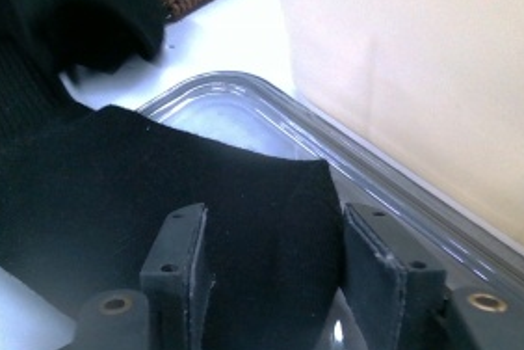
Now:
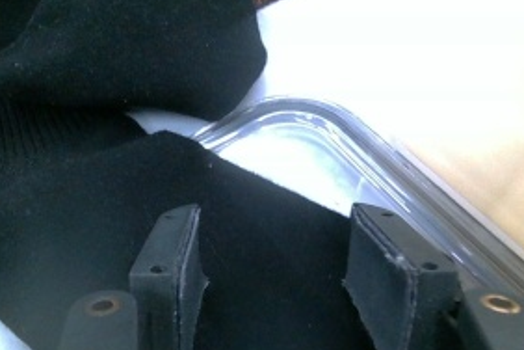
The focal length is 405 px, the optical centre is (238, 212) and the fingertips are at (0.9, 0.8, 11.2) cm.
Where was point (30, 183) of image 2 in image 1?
[2, 155]
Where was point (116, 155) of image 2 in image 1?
[72, 129]
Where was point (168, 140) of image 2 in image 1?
[113, 114]
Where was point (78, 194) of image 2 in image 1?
[42, 161]
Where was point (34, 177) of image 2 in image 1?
[5, 151]
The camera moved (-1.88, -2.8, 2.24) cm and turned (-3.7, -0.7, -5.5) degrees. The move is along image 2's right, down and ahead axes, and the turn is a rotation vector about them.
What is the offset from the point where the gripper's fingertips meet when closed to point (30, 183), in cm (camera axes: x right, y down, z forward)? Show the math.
Same point in image 1: (2, 155)
Lens distortion: small
Without the rotation = (2, 155) rotated by (3.7, 0.7, 5.5) degrees = (13, 106)
Disparity in y = 106 - 183 = -77 px
Pixels from centre = 106 - 212 = -106 px
Depth = (focal length × move down - pixels from centre × move ahead) / disparity = (405 × (-2.8) - (-106) × 2.24) / (-77) = (-1134 - (-237.44)) / (-77) = -896.56 / (-77) = 11.6 cm
Right of the camera = (x - centre x) × depth / focal length = (30 - 238) × 11.6 / 405 = -6.0 cm
Down from the camera = (y - centre y) × depth / focal length = (183 - 212) × 11.6 / 405 = -0.8 cm
Offset = (right, down, depth) - fingertips = (-6.0, -0.8, 11.6) - (0.9, 0.8, 11.2) = (-6.9, -1.6, 0.4) cm
Between the fingers? no
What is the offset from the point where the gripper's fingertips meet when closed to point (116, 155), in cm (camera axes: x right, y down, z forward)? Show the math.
Same point in image 1: (72, 129)
Lens distortion: small
Without the rotation = (72, 129) rotated by (3.7, 0.7, 5.5) degrees = (85, 86)
Disparity in y = 86 - 155 = -69 px
Pixels from centre = 86 - 212 = -126 px
Depth = (focal length × move down - pixels from centre × move ahead) / disparity = (405 × (-2.8) - (-126) × 2.24) / (-69) = (-1134 - (-282.24)) / (-69) = -851.76 / (-69) = 12.3 cm
Right of the camera = (x - centre x) × depth / focal length = (116 - 238) × 12.3 / 405 = -3.7 cm
Down from the camera = (y - centre y) × depth / focal length = (155 - 212) × 12.3 / 405 = -1.7 cm
Offset = (right, down, depth) - fingertips = (-3.7, -1.7, 12.3) - (0.9, 0.8, 11.2) = (-4.6, -2.5, 1.1) cm
Between the fingers? no
